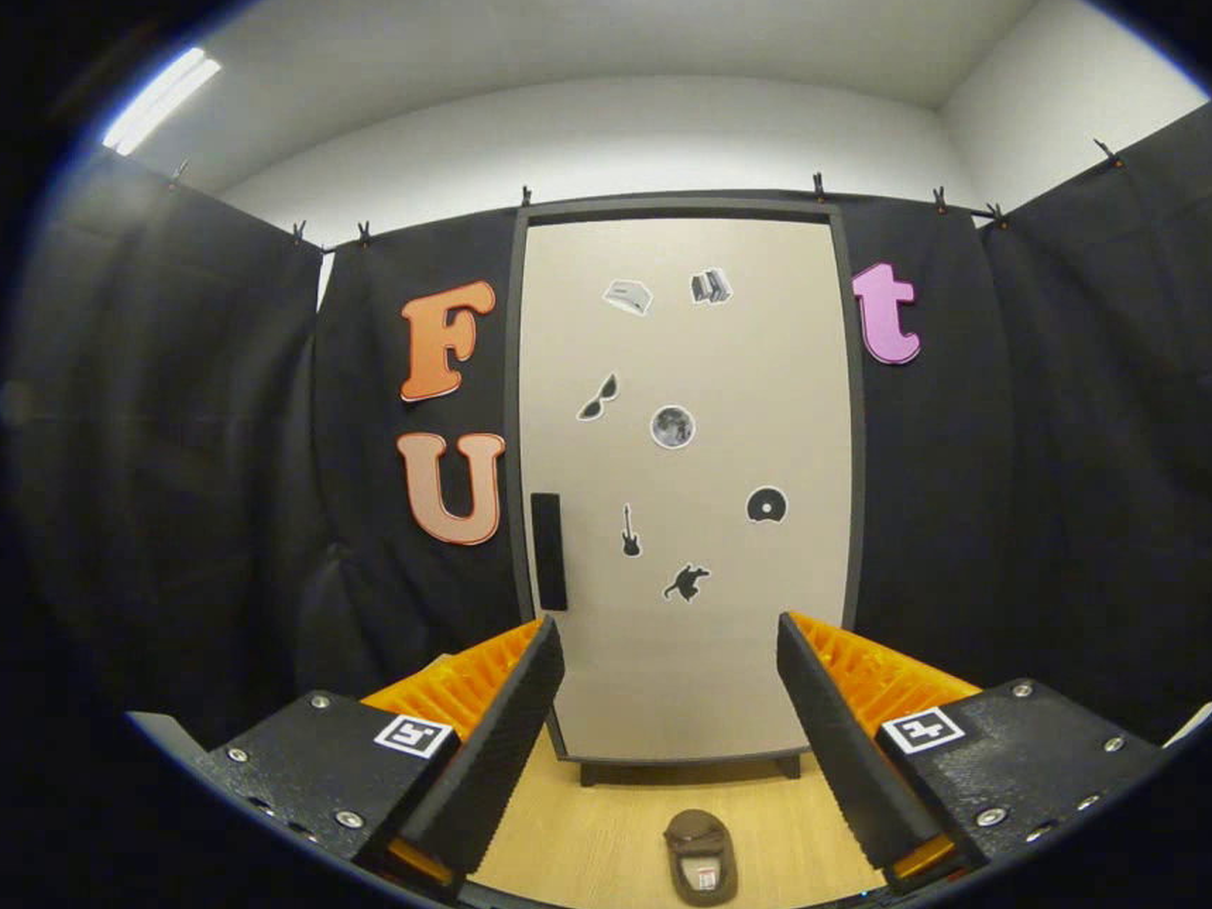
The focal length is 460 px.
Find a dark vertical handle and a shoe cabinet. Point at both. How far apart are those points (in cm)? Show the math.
Dark vertical handle: at (549, 551), depth ≈ 40.3 cm
Shoe cabinet: at (683, 469), depth ≈ 42.2 cm
Difference in the image plane ≈ 15.1 cm
Depth difference = 42.2 - 40.3 = 1.9 cm
Distance = sqrt(difference in the image plane^2 + depth difference^2) = sqrt(15.1^2 + 1.9^2) = 15.2 cm
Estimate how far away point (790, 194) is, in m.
1.005
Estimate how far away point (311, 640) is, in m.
0.761
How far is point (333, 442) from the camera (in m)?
0.945
